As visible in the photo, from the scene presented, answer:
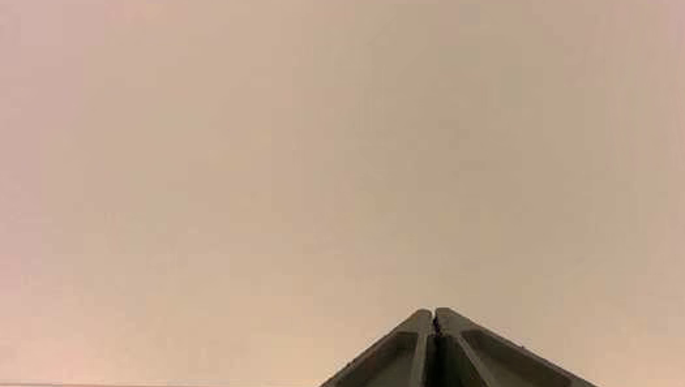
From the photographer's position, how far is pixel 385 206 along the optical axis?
1.928 ft

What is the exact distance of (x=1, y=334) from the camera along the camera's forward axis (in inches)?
29.38

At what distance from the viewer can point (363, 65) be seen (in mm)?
547

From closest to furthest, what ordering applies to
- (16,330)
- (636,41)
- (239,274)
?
(636,41) < (239,274) < (16,330)

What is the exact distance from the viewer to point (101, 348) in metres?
0.723

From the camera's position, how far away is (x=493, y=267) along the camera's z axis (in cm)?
58.5

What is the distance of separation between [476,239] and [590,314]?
15.6cm

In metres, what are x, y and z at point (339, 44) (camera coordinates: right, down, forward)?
(0.000, -0.142, 0.545)

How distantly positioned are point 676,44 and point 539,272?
25.9cm

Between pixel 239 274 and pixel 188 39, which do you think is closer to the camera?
pixel 188 39

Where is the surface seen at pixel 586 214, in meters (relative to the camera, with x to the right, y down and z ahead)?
(0.252, 0.021, 0.549)

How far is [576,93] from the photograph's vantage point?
51.6cm

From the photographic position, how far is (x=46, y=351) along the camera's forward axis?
742mm

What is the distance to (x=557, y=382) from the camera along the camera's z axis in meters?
0.086

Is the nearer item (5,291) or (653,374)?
(653,374)

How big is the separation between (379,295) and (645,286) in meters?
0.291

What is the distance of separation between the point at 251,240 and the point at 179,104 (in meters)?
0.161

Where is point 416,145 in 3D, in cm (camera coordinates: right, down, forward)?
(7.7, -4.8, 56.1)

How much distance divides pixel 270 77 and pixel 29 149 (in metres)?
0.290

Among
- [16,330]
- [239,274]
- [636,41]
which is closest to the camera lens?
[636,41]

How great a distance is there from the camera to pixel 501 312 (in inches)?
23.63

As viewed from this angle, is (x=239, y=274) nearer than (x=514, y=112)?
No

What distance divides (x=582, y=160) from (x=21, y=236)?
0.638 m
